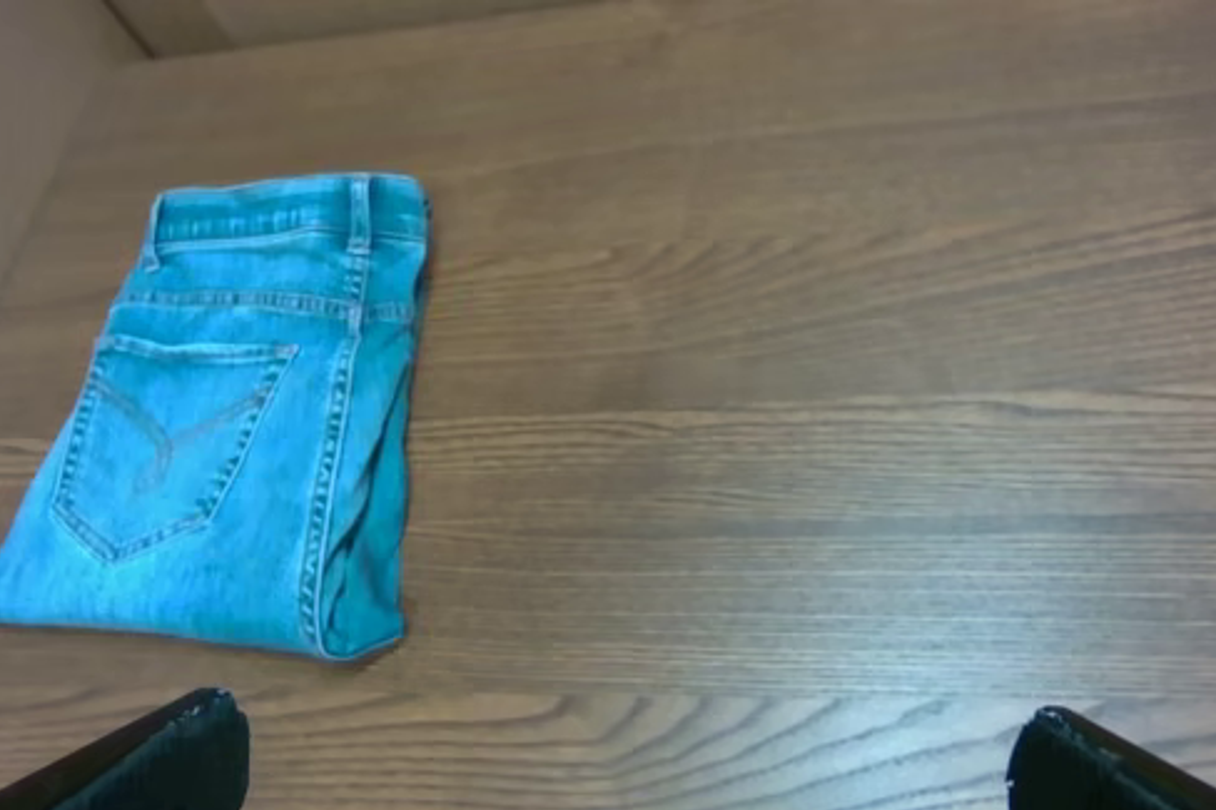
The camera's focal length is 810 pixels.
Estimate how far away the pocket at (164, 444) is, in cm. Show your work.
True span: about 13.5 cm
Edge pixels: (129, 557), (196, 346)
Apparent span = sqrt((196 - 129)^2 + (557 - 346)^2) = 221 px
Distance = focal length * true span / apparent span = 810 * 13.5 / 221 = 49.5 cm
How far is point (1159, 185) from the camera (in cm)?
48.4
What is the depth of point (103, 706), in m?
0.44
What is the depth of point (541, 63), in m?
0.62
